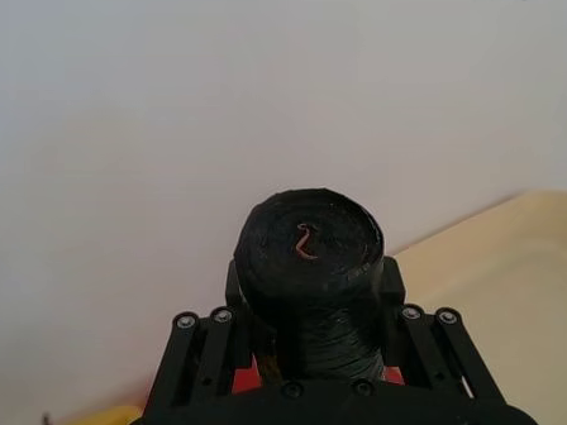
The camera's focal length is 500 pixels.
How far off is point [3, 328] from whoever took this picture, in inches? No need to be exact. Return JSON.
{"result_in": 13}
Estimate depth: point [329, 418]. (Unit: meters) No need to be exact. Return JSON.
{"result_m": 0.11}
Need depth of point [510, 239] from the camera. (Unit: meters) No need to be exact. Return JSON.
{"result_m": 0.58}
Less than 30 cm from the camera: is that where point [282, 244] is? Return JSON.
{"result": true}
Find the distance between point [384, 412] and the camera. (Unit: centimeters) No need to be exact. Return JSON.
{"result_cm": 11}
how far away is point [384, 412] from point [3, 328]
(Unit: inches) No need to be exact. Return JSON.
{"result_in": 12}
